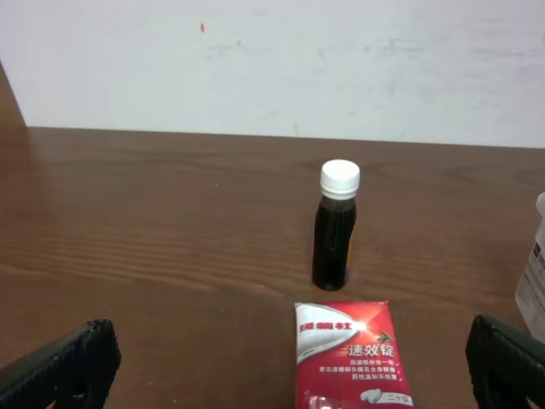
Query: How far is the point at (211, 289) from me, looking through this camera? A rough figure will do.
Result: 0.34 meters
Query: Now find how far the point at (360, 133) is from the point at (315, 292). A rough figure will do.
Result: 0.34 meters
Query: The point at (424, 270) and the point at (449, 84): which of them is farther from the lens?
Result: the point at (449, 84)
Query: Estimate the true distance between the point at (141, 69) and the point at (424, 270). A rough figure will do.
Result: 0.51 meters
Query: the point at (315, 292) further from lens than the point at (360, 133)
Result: no
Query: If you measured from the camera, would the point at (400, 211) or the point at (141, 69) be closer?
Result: the point at (400, 211)
